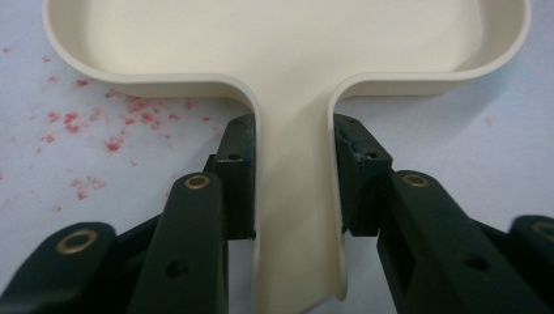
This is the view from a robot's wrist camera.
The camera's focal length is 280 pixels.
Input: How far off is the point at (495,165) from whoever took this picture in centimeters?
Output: 11.1 cm.
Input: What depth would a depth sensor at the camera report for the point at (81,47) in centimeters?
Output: 10.2 cm.
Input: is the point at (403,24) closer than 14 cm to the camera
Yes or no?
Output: Yes.
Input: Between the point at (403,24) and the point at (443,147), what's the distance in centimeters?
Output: 5.1 cm.
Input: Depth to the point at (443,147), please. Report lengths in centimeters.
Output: 11.2 cm.
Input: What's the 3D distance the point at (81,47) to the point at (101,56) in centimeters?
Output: 0.7 cm.
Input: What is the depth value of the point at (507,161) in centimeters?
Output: 11.1 cm.
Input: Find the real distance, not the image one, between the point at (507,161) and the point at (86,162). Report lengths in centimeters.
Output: 16.4 cm.
